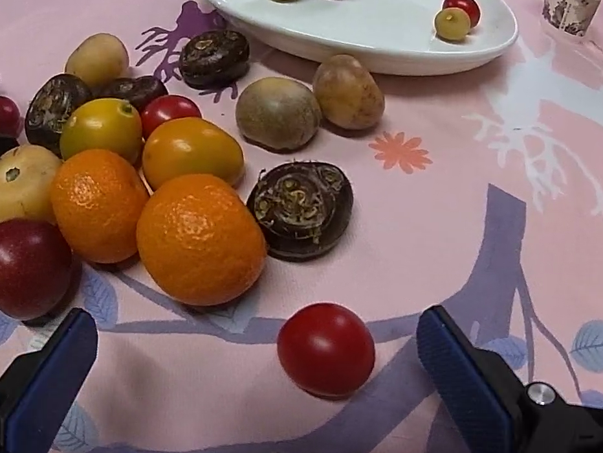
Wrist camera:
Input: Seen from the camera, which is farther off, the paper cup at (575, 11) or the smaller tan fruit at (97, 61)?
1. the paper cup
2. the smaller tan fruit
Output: 1
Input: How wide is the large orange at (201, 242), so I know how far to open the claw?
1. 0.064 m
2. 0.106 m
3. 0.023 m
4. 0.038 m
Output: 4
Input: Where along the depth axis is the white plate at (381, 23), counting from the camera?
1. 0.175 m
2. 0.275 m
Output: 2
